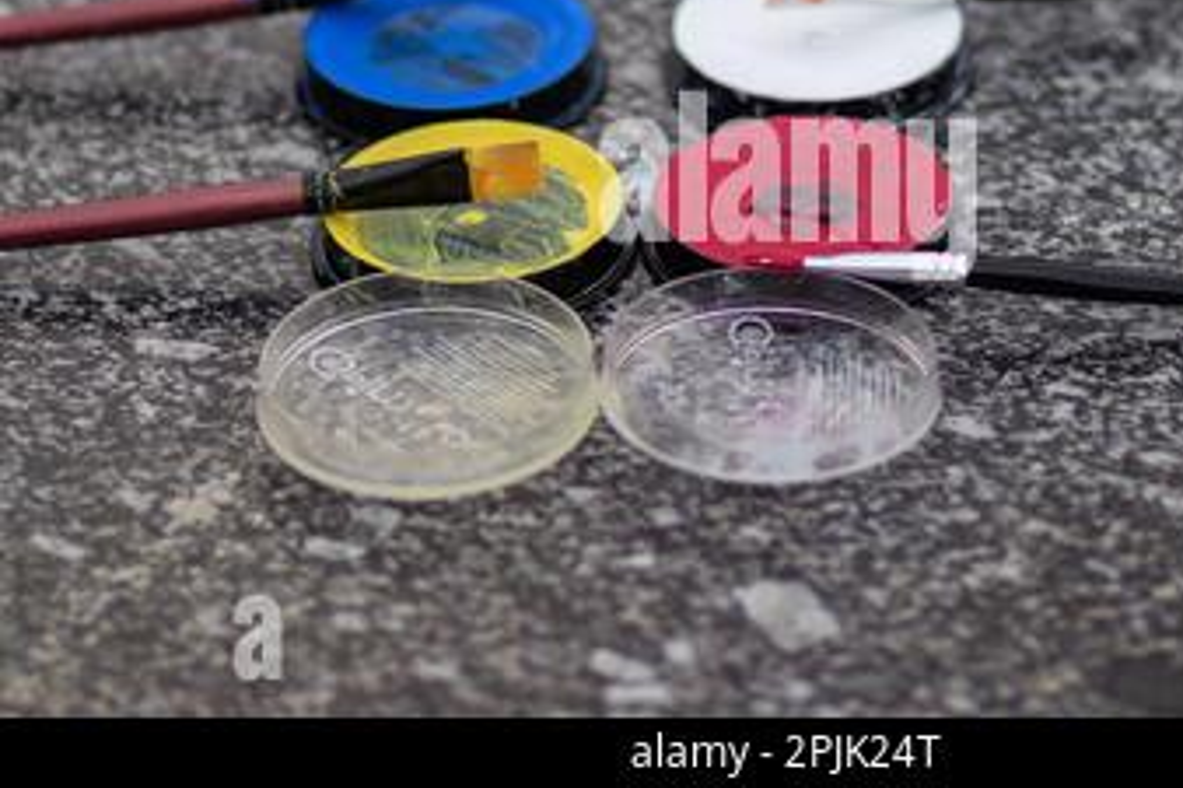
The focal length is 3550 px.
The actual length of the paint pot lid near column 425, row 386 is close to 6.3 cm.
At full length, the red face paint near column 803, row 190 measures close to 5.8 cm.
Taking its longest dimension, the clear plastic lid near column 771, row 376 measures about 6.4 cm.
Physically, the yellow face paint near column 488, row 225 is about 5.7 cm in length.
